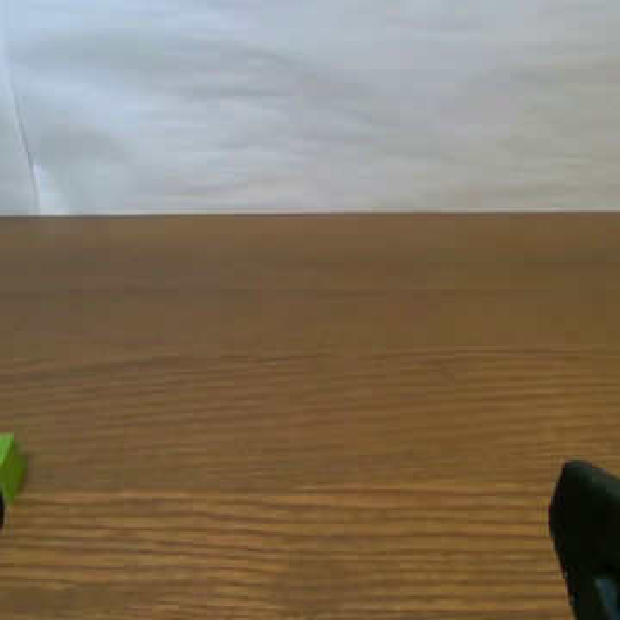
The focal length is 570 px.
1. Would you say the small green hard-edged cube is left or right of the gripper?
a) right b) left
b)
2. How far in the gripper's pointing direction does the small green hard-edged cube lie beyond the fingertips?
a) 9.2cm b) 15.8cm
b)
